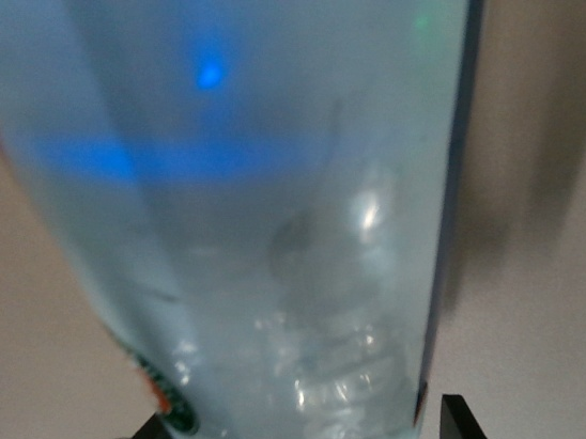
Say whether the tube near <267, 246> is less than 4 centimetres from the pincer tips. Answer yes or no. no
